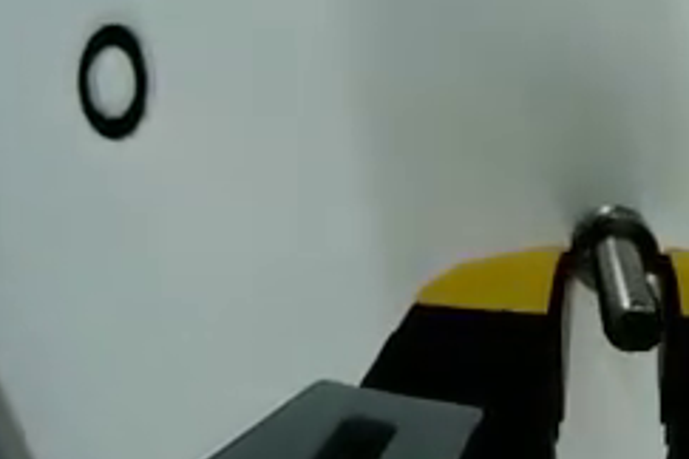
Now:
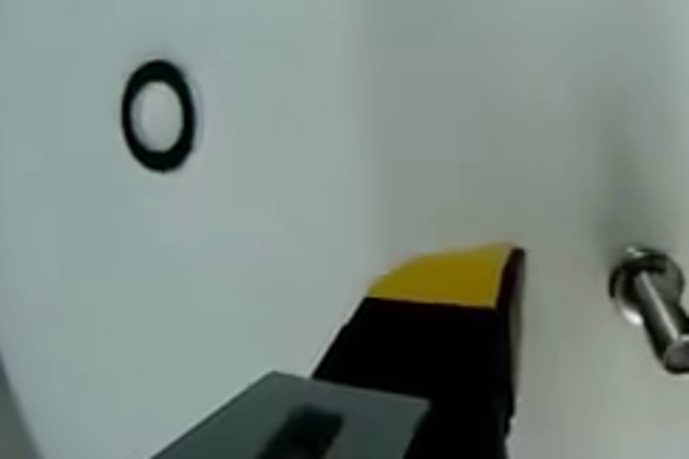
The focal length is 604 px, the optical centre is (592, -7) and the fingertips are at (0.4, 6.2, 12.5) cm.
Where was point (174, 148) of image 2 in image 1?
[128, 113]
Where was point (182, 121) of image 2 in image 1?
[135, 85]
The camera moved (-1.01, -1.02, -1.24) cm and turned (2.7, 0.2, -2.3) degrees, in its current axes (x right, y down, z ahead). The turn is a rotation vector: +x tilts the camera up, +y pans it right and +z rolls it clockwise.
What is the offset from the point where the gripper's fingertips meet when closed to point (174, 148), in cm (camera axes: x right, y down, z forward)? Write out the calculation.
In image 1: (128, 113)
Lens distortion: too large to triangulate
Depth: about 14.8 cm
Right of the camera: about -12.8 cm
Down from the camera: about 4.8 cm
Offset = (right, down, depth) - fingertips = (-12.8, 4.8, 14.8) - (0.4, 6.2, 12.5) = (-13.2, -1.4, 2.3) cm
Would the fingertips close on that exact spot? no
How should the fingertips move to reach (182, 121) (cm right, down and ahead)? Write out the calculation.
In image 1: (135, 85)
Lens distortion: too large to triangulate
Depth: about 15.0 cm
Right of the camera: about -12.5 cm
Down from the camera: about 3.9 cm
Offset = (right, down, depth) - fingertips = (-12.5, 3.9, 15.0) - (0.4, 6.2, 12.5) = (-12.9, -2.3, 2.5) cm
Would the fingertips close on that exact spot? no
